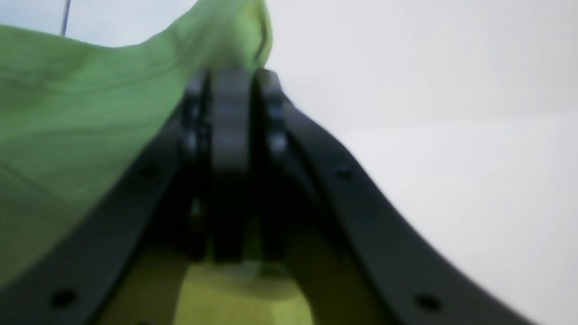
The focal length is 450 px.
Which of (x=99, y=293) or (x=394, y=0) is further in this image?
(x=394, y=0)

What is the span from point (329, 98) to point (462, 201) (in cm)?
8.5

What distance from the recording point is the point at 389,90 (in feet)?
0.730

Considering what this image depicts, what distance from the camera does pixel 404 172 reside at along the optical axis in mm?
224

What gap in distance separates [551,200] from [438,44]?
102 millimetres

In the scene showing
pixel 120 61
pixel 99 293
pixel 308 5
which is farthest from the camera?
pixel 308 5

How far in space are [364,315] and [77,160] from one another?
0.122 metres

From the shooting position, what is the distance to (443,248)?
0.230m

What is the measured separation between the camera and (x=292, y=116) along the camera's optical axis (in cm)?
10.0

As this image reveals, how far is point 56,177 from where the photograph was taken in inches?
5.84

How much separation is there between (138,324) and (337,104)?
6.34 inches

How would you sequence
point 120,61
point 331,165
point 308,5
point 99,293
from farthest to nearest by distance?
point 308,5 > point 120,61 > point 331,165 > point 99,293

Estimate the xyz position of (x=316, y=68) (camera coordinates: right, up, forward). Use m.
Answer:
(0.013, 0.044, 0.211)

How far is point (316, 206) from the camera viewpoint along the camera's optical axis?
0.081 metres

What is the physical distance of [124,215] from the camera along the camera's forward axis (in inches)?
2.82

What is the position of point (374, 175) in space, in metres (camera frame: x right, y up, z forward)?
(0.040, -0.006, 0.220)

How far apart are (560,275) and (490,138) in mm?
81

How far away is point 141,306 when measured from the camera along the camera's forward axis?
7.0cm

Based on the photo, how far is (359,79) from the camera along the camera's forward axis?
0.218 m

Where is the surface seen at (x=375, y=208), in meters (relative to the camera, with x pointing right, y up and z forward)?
(0.014, -0.008, 0.076)

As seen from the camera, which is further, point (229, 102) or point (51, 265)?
point (229, 102)

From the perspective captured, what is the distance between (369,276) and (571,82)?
24.4 centimetres
